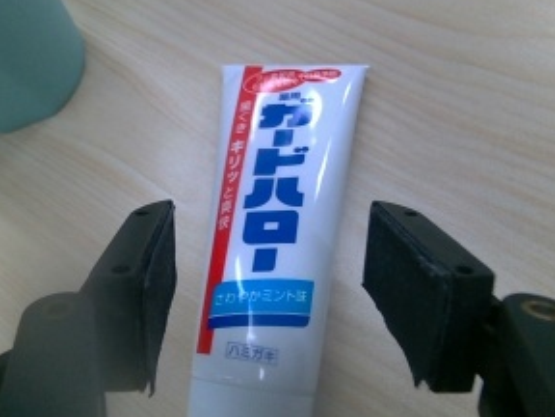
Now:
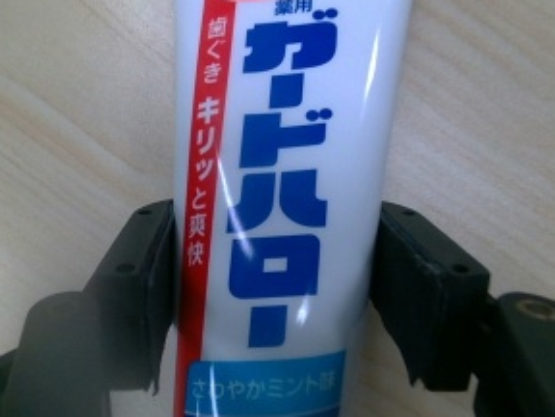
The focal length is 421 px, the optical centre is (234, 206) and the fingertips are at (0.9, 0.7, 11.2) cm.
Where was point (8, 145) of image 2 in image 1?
[99, 191]
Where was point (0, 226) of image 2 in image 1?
[88, 243]
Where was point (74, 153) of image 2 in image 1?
[142, 194]
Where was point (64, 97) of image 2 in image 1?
[139, 160]
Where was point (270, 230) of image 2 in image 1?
[269, 207]
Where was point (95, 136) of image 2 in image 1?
[157, 182]
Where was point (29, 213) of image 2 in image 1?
[109, 233]
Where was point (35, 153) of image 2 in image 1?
[116, 195]
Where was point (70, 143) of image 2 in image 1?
[140, 188]
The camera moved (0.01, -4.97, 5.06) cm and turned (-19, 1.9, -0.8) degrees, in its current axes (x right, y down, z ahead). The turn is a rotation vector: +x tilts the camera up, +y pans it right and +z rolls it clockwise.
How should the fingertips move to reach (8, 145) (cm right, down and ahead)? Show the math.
Same point in image 1: (99, 191)
Lens distortion: small
With the camera's turn undone = (99, 191) rotated by (19, -1.9, 0.8) degrees = (74, 41)
Disparity in y = 41 - 145 = -104 px
Pixels from centre = 41 - 206 = -165 px
Depth = (focal length * move down - pixels from centre * move ahead) / disparity = (421 * (-4.97) - (-165) * 5.06) / (-104) = (-2092.37 - (-834.9)) / (-104) = -1257.47 / (-104) = 12.1 cm
Right of the camera = (x - centre x) * depth / focal length = (8 - 234) * 12.1 / 421 = -6.5 cm
Down from the camera = (y - centre y) * depth / focal length = (145 - 206) * 12.1 / 421 = -1.8 cm
From the fingertips = (right, down, depth) - fingertips = (-6.5, -1.8, 12.1) - (0.9, 0.7, 11.2) = (-7.4, -2.5, 0.9) cm
Between the fingers? no
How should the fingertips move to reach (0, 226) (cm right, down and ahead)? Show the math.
Same point in image 1: (88, 243)
Lens distortion: small
With the camera's turn undone = (88, 243) rotated by (19, -1.9, 0.8) degrees = (68, 99)
Disparity in y = 99 - 226 = -127 px
Pixels from centre = 99 - 206 = -107 px
Depth = (focal length * move down - pixels from centre * move ahead) / disparity = (421 * (-4.97) - (-107) * 5.06) / (-127) = (-2092.37 - (-541.42)) / (-127) = -1550.95 / (-127) = 12.2 cm
Right of the camera = (x - centre x) * depth / focal length = (0 - 234) * 12.2 / 421 = -6.8 cm
Down from the camera = (y - centre y) * depth / focal length = (226 - 206) * 12.2 / 421 = 0.6 cm
From the fingertips = (right, down, depth) - fingertips = (-6.8, 0.6, 12.2) - (0.9, 0.7, 11.2) = (-7.7, -0.1, 1.0) cm
Between the fingers? no
